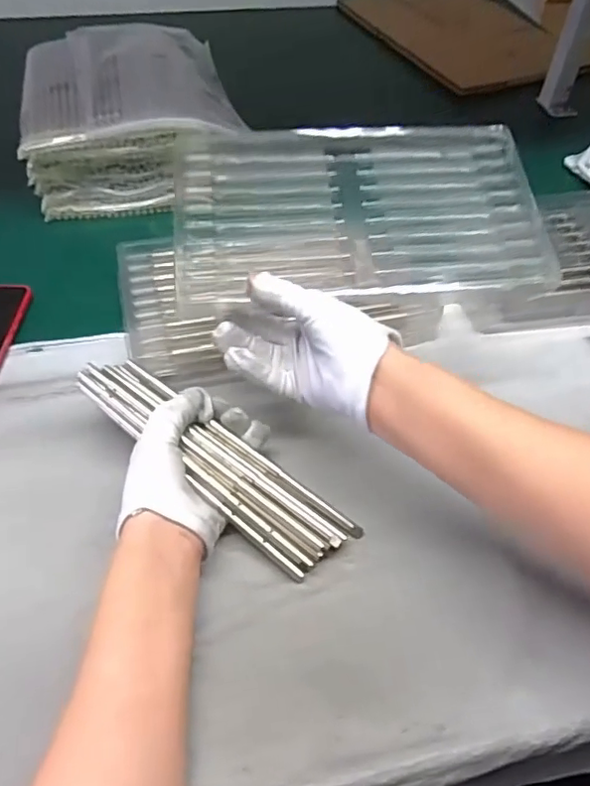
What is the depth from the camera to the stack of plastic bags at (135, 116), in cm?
70.2
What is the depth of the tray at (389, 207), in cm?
45.7
